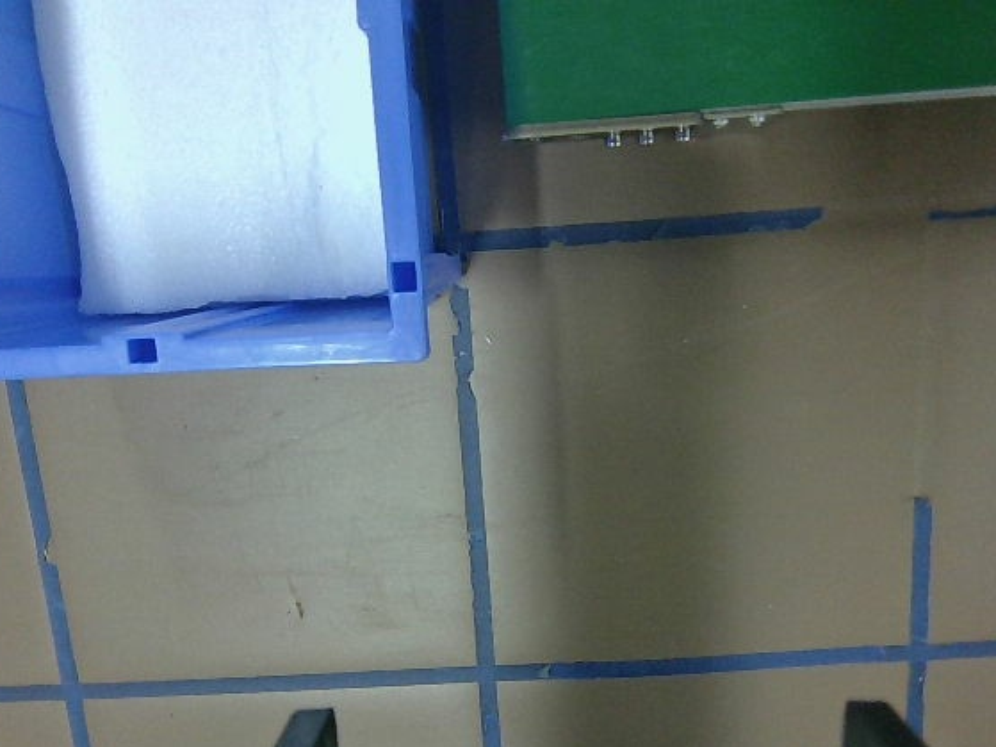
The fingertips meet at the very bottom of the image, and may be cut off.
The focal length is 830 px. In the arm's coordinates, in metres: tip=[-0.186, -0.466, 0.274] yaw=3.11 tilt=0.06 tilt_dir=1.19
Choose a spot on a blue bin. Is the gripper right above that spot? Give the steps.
Blue bin: pixel (13, 321)
Where the gripper would land: (556, 450)
Error right in the image ≈ -0.235 m
Error up in the image ≈ 0.078 m
Image right, in the arm's axes = (cos(yaw), sin(yaw)) = (cos(3.11), sin(3.11)) = (-1.000, 0.032)
Image up, in the arm's axes = (-sin(yaw), cos(yaw)) = (-0.032, -1.000)
Move = error right × image right + error up × image up = -0.235 × (-1.000, 0.032) + 0.078 × (-0.032, -1.000) = (0.233, -0.086) m
New position = tip + move = (-0.186, -0.466) + (0.233, -0.086) = (0.047, -0.552) m
Distance to move = √(0.233² + (-0.086)²) = 0.248 m
Lined up (within 0.02 m)? 0.248 ≥ 0.02, so no
